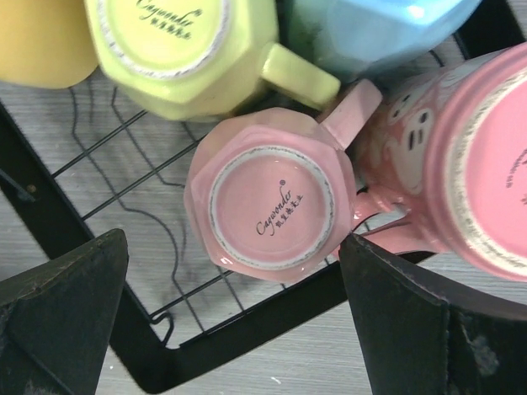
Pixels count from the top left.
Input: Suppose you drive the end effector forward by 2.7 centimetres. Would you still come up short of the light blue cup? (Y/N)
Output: Y
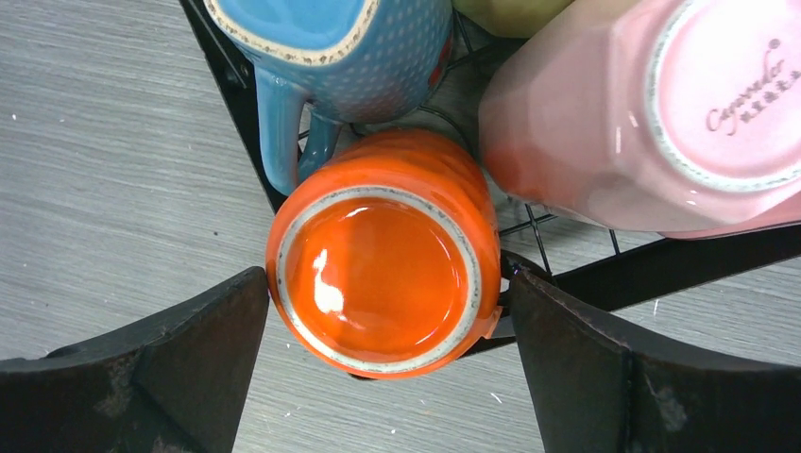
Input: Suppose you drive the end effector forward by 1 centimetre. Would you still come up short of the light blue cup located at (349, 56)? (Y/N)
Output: Y
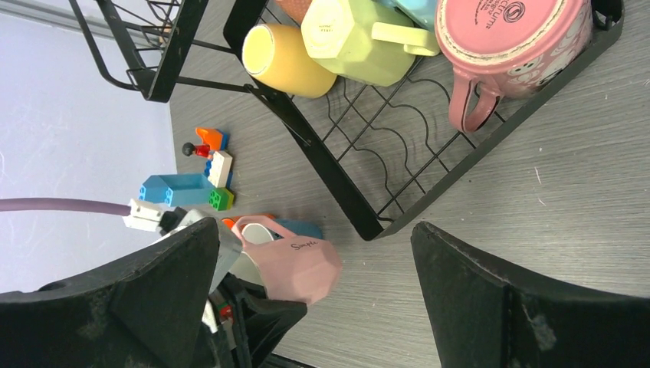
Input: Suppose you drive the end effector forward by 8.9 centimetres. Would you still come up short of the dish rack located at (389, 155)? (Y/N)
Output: Y
